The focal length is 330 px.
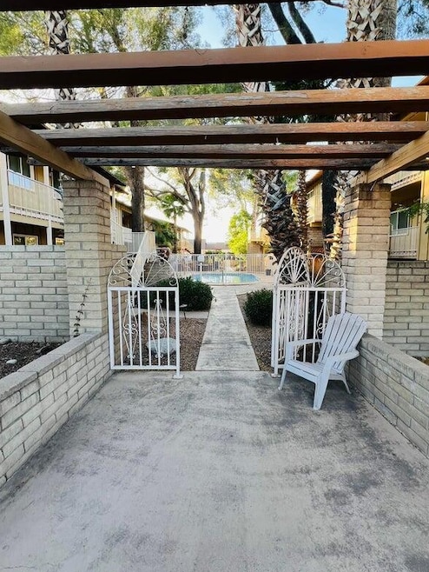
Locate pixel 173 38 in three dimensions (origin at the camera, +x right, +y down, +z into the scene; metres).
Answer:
(-1.17, -7.08, 9.40)

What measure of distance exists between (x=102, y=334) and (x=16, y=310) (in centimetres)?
167

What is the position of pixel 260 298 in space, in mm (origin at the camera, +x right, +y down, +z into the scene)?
(1104, 295, 7633)

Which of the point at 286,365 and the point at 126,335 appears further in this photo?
the point at 126,335

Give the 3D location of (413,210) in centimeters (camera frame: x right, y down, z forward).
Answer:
(364, -137, 585)

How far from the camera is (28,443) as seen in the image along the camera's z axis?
2.64 meters

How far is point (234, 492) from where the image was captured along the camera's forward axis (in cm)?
227

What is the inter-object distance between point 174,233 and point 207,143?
22.0m

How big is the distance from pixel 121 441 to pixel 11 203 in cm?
931

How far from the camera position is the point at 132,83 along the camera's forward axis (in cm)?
219

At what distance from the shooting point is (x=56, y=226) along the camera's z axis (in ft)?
39.8

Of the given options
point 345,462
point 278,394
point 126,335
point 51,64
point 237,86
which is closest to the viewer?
point 51,64

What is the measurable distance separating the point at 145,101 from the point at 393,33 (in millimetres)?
5857

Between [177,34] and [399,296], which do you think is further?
[177,34]

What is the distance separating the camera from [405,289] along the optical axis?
4.91m

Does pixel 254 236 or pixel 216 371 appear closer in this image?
pixel 216 371

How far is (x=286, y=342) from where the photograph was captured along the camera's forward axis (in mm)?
4166

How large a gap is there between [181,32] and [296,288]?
29.7 feet

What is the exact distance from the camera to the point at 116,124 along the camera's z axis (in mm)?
9894

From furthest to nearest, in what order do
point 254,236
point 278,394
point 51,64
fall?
1. point 254,236
2. point 278,394
3. point 51,64

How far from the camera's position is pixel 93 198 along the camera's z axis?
4.05 metres

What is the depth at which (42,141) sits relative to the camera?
3126mm

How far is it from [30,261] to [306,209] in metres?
5.21
